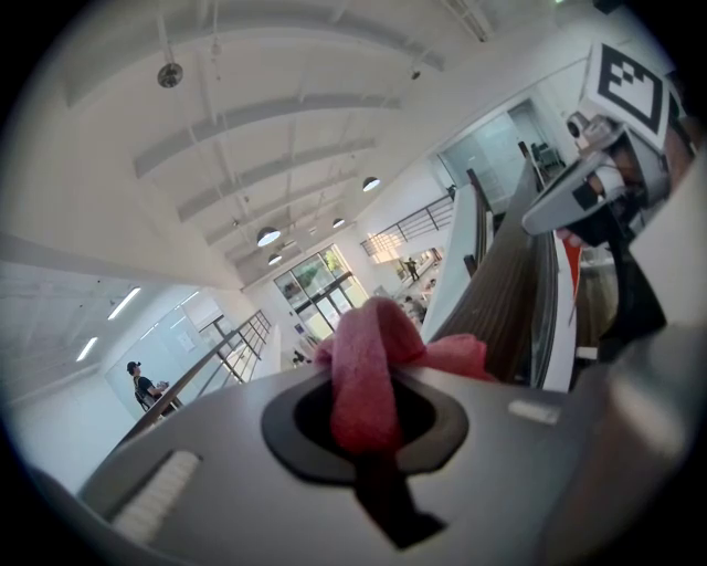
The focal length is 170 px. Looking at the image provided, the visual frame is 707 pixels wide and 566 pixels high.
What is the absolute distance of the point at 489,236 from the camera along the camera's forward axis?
305.9 centimetres

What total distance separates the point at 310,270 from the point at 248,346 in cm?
514.2

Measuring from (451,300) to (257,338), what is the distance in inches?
191.91

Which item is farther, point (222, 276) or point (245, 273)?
point (245, 273)

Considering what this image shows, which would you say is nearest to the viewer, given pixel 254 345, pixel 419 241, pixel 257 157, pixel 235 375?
pixel 235 375

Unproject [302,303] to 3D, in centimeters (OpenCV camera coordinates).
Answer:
(-248.7, 131.4, 751.8)

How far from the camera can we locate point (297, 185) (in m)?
4.520

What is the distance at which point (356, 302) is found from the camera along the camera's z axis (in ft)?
28.772

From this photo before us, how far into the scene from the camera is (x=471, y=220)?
115.37 inches

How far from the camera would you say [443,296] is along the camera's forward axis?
237.8 centimetres

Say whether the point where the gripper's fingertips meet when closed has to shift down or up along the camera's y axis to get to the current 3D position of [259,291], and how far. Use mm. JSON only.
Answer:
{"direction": "down", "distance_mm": 637}

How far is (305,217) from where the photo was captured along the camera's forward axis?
6.625 m

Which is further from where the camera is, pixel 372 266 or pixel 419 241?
pixel 372 266

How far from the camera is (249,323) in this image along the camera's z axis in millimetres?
4251

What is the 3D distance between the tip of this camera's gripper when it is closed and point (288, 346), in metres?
7.944

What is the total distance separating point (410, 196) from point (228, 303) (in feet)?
21.358

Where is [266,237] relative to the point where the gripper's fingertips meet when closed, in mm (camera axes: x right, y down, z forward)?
(-1764, -816, 2921)

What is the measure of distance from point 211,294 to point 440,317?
5008mm

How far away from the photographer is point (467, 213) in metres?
2.942

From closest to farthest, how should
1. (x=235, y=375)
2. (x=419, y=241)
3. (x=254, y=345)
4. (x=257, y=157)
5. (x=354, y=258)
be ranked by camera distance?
(x=235, y=375)
(x=257, y=157)
(x=254, y=345)
(x=419, y=241)
(x=354, y=258)

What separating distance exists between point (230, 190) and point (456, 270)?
15.579 feet

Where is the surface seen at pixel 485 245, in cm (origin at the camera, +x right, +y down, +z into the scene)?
(272.1, -61.6, 292.4)

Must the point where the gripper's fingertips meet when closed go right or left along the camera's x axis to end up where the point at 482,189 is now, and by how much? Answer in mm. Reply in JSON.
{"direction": "right", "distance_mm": 3159}

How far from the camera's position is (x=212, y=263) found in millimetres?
3557

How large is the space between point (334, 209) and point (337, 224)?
1349 millimetres

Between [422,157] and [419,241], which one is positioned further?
[419,241]

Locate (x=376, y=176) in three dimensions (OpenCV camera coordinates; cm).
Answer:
(74.5, -353.2, 537.8)
